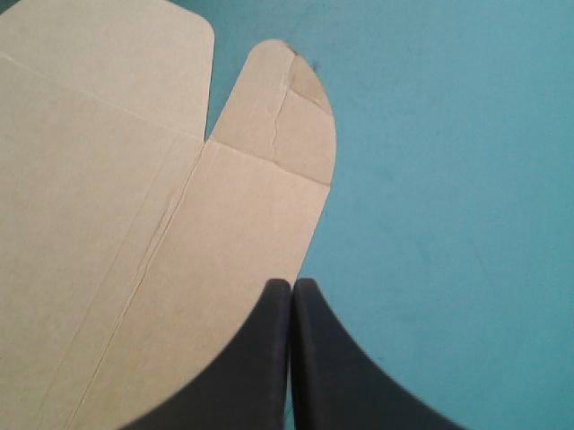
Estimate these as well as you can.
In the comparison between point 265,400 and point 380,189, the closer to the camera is point 265,400.
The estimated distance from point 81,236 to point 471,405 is eleven inches.
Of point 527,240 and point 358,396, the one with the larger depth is point 527,240.
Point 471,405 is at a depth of twelve inches.
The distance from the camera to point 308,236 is twelve inches.
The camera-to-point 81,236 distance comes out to twelve inches.
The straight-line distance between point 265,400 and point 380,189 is eleven inches.
